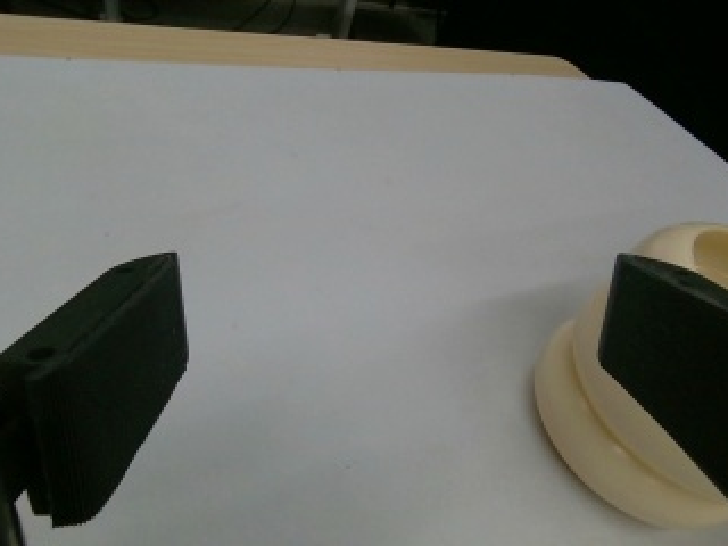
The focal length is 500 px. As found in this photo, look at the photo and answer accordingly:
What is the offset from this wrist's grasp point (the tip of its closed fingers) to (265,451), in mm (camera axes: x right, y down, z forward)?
(-47, 67, 78)

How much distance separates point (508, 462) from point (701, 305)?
6.25 inches

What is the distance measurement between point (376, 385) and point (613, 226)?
251 millimetres

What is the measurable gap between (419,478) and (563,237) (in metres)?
0.21

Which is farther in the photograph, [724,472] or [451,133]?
[451,133]

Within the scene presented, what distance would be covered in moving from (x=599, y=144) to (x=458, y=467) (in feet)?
1.22

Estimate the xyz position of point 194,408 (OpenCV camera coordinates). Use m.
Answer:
(-0.066, 0.053, 0.193)

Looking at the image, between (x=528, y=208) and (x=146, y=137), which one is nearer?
(x=146, y=137)

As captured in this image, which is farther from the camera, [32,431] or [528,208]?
[528,208]

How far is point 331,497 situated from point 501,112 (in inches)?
14.79

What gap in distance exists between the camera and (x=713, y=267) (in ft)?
0.70

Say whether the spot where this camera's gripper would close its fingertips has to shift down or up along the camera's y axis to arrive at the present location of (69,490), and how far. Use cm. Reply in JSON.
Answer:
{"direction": "down", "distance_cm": 2.6}

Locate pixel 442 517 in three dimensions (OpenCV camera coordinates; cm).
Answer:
(3.1, 9.5, 19.2)

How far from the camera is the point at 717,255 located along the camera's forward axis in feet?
0.69

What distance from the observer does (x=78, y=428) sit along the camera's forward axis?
0.205ft

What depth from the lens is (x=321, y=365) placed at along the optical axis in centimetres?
22.2

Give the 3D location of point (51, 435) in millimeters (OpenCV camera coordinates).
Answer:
(-38, 20, 60)

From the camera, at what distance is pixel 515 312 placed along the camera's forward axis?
0.28 m

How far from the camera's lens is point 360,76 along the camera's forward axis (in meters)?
0.42

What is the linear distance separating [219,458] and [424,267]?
0.15 meters

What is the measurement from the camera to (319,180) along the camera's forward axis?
0.31 m

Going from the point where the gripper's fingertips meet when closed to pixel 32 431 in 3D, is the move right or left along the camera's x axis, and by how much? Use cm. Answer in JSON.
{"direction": "left", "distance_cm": 5.0}

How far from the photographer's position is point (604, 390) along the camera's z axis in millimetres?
192

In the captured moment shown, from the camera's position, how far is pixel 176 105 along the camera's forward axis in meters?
0.32

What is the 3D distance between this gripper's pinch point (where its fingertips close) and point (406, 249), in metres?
0.18

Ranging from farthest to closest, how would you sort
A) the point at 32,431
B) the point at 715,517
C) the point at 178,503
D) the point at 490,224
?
the point at 490,224 > the point at 715,517 > the point at 178,503 > the point at 32,431

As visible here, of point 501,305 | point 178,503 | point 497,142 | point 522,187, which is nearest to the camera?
point 178,503
